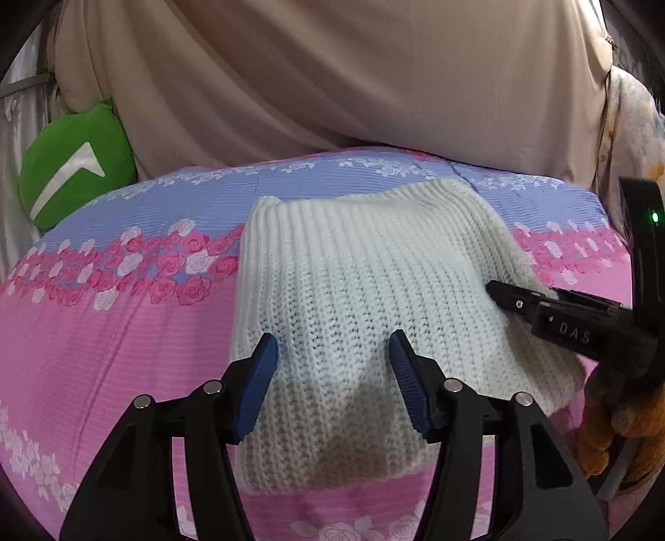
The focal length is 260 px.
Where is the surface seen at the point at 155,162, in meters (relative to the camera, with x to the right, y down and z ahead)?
(-0.412, -0.262, 0.461)

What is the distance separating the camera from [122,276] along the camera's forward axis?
22.0 cm

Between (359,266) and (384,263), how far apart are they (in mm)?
16

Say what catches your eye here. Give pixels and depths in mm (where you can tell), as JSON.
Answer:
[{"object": "bed", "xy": [104, 333]}, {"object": "big tan curtain", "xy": [333, 75], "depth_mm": 344}, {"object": "green pillow", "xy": [79, 167]}, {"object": "white knit sweater", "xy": [366, 283], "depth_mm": 144}]

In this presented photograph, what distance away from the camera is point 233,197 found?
1.050 ft

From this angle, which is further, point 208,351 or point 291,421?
point 208,351

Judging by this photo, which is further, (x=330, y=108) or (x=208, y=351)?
(x=330, y=108)

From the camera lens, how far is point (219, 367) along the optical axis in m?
0.162

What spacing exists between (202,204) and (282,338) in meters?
0.266

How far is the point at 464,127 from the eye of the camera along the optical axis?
1.341 feet

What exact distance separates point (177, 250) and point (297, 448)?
9.58 inches

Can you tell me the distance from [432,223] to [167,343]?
9.26 inches

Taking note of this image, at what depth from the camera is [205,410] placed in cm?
6.3

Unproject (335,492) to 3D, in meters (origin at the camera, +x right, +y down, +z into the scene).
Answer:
(0.003, 0.124, 0.107)

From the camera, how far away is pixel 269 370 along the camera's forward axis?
10.1 centimetres

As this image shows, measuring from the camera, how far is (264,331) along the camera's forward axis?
12.7 centimetres

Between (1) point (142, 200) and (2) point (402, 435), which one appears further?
(1) point (142, 200)

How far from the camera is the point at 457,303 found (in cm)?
14.0
